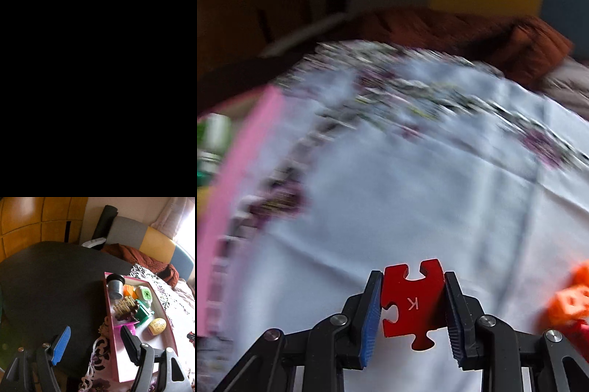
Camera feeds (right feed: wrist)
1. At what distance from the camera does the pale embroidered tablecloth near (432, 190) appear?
Approx. 17.9 cm.
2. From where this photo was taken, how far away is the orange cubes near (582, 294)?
Approx. 10.8 cm.
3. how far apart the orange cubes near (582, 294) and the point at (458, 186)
Approx. 13.4 cm.
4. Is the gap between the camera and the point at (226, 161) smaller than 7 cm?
No.
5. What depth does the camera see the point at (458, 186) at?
Approx. 18.1 cm.
